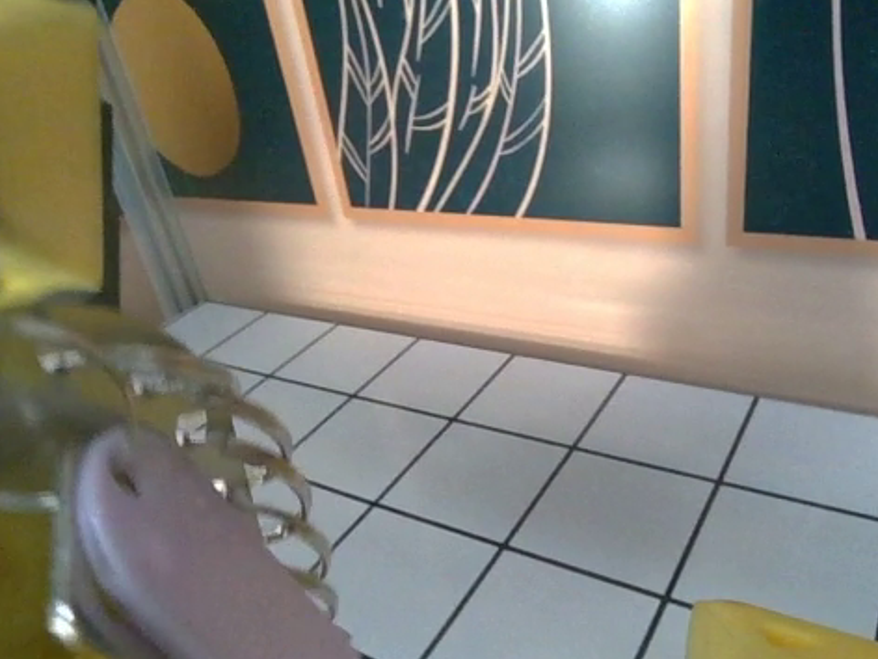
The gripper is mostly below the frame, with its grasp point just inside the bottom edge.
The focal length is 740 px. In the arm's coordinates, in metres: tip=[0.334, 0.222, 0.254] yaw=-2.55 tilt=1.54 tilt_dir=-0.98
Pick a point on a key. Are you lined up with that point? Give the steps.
Key: pixel (218, 617)
Going straight down, the gripper lands: below the image
Gap right in the image ≈ -0.024 m
Gap up in the image ≈ -0.014 m (as if seen from straight overhead; perspective puts the point's pixel above the landing spot)
Image right, in the arm's axes = (cos(yaw), sin(yaw)) = (cos(-2.55), sin(-2.55)) = (-0.830, -0.558)
Image up, in the arm's axes = (-sin(yaw), cos(yaw)) = (0.558, -0.830)
Move = gap right × image right + gap up × image up = -0.024 × (-0.830, -0.558) + (-0.014) × (0.558, -0.830) = (0.012, 0.025) m
New position = tip + move = (0.334, 0.222) + (0.012, 0.025) = (0.346, 0.247) m
Length of the move = √(0.012² + 0.025²) = 0.028 m
Lined up (within 0.02 m)? 0.028 ≥ 0.02, so no
